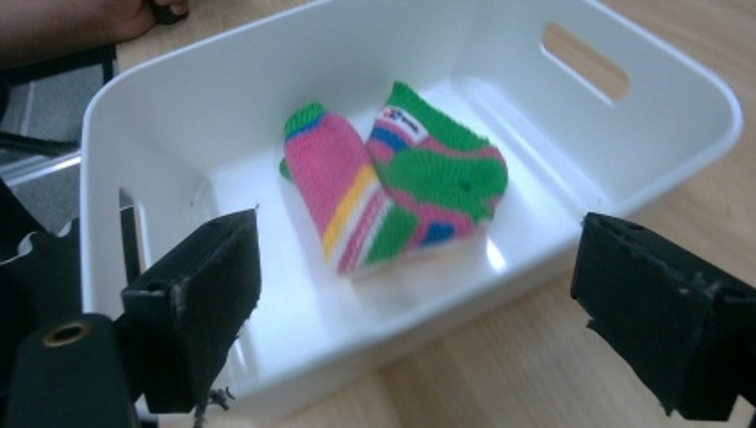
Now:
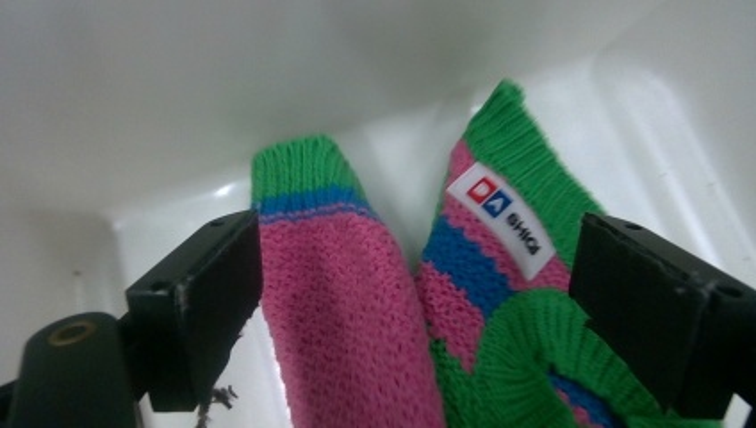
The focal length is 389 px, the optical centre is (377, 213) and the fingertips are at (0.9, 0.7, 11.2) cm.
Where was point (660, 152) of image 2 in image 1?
[492, 110]
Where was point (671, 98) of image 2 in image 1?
[491, 87]
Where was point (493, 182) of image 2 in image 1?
[395, 107]
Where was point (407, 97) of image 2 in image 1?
[358, 92]
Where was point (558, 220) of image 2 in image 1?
[428, 121]
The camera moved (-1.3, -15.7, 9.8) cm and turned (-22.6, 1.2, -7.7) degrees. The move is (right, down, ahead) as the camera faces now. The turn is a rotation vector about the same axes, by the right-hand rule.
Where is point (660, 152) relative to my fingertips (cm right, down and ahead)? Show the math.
Same point in image 1: (492, 110)
Lens distortion: small
With the camera's turn undone = (492, 110) rotated by (22.6, -1.2, 7.7) degrees = (533, -61)
Parallax in y = -61 - 152 = -213 px
Pixels from centre = -61 - 213 = -274 px
Depth = (focal length × move down - pixels from centre × move ahead) / parallax = (389 × (-15.7) - (-274) × 9.8) / (-213) = (-6107.3 - (-2685.2)) / (-213) = -3422.1 / (-213) = 16.1 cm
Right of the camera ≈ 11.9 cm
Down from the camera ≈ -2.6 cm
Offset = (right, down, depth) - fingertips = (11.9, -2.6, 16.1) - (0.9, 0.7, 11.2) = (11.0, -3.3, 4.9) cm
Would the fingertips close on that exact spot? no
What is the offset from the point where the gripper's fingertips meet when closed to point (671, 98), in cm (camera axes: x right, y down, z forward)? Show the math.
Same point in image 1: (491, 87)
Lens distortion: small
With the camera's turn undone = (491, 87) rotated by (22.6, -1.2, 7.7) degrees = (540, -95)
Parallax in y = -95 - 98 = -193 px
Pixels from centre = -95 - 213 = -308 px
Depth = (focal length × move down - pixels from centre × move ahead) / parallax = (389 × (-15.7) - (-308) × 9.8) / (-193) = (-6107.3 - (-3018.4)) / (-193) = -3088.9 / (-193) = 16.0 cm
Right of the camera = (x - centre x) × depth / focal length = (671 - 377) × 16.0 / 389 = 12.1 cm
Down from the camera = (y - centre y) × depth / focal length = (98 - 213) × 16.0 / 389 = -4.7 cm
Offset = (right, down, depth) - fingertips = (12.1, -4.7, 16.0) - (0.9, 0.7, 11.2) = (11.2, -5.4, 4.8) cm
Would the fingertips close on that exact spot? no
